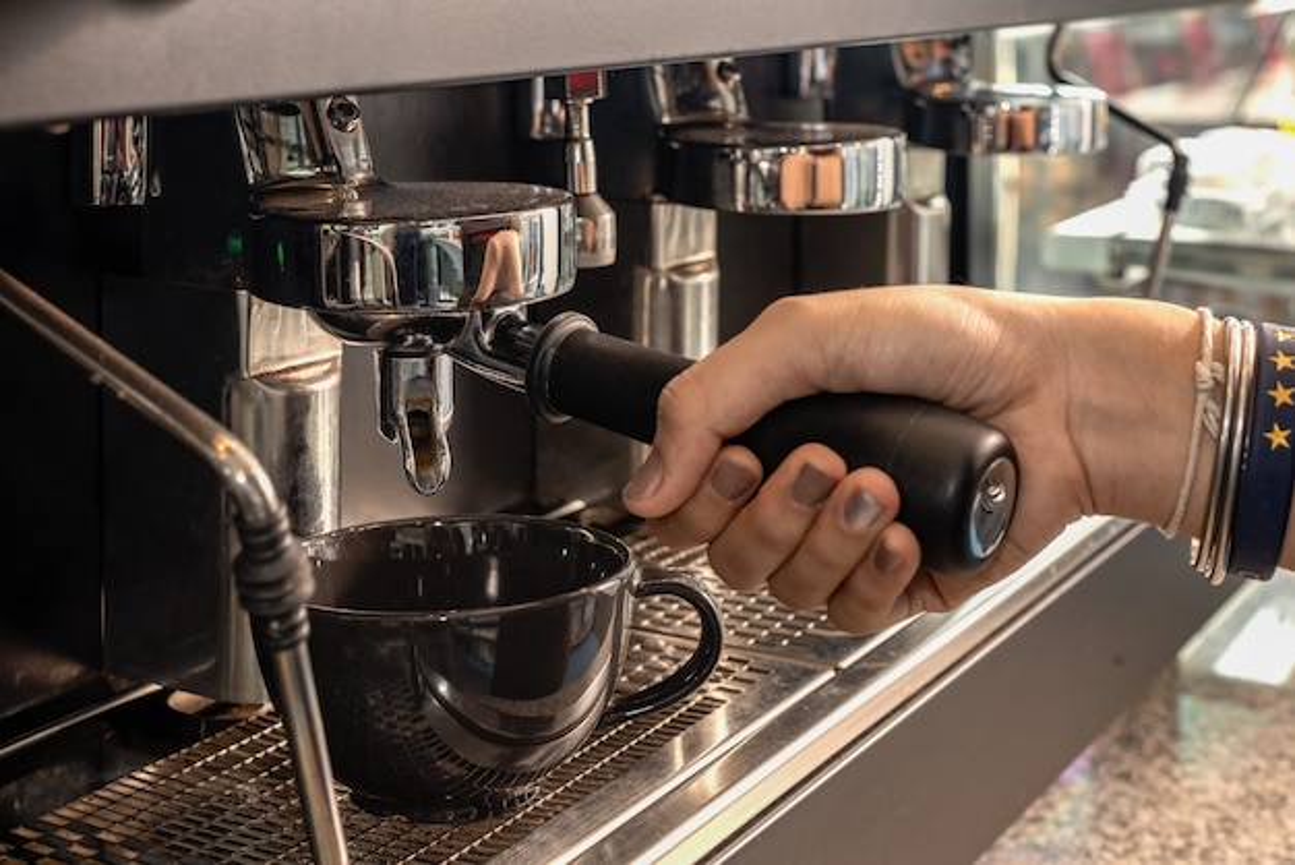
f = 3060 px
Measured end to end, the black portafilter handle @ (849, 425) is approximately 13 centimetres.
Width-wise, the black cup @ (478, 657) comes in at 10 centimetres.
The black portafilter handle @ (849, 425) is at a depth of 80 centimetres.
